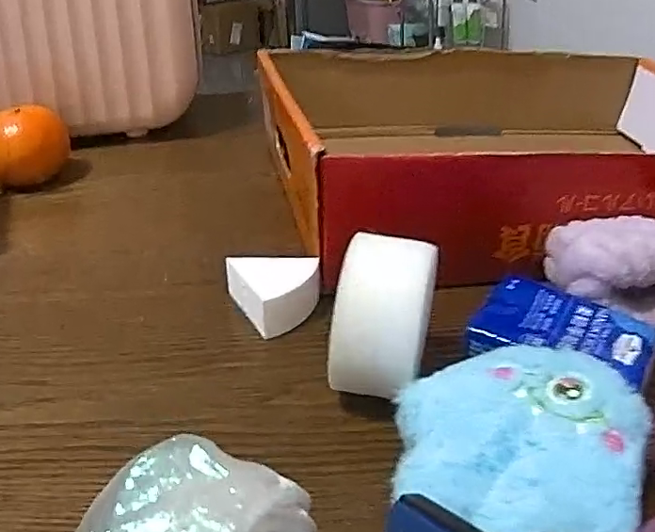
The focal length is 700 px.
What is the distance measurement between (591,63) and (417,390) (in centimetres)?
42.2

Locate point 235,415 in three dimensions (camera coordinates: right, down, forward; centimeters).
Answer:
(-3.4, 5.7, 26.2)

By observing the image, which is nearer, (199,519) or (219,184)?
(199,519)

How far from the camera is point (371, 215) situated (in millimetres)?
317

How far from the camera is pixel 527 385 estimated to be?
222 mm

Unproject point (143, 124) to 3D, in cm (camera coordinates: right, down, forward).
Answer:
(-13.8, -11.1, 52.4)

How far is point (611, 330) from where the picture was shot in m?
0.272

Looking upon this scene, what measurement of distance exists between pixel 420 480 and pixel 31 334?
0.639ft

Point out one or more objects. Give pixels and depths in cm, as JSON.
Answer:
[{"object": "box", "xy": [482, 197], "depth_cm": 32.2}, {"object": "fluffy blue plush", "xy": [529, 451], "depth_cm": 20.3}]

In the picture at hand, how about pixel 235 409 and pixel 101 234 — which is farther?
pixel 101 234

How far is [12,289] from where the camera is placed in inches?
13.37

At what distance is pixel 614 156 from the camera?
1.060ft

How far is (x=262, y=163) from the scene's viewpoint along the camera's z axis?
491mm

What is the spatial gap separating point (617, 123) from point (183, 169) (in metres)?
0.374

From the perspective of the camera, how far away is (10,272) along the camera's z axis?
35.3cm

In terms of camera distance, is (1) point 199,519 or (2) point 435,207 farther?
(2) point 435,207

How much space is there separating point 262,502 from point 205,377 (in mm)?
130

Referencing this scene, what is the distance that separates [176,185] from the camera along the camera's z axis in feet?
1.498
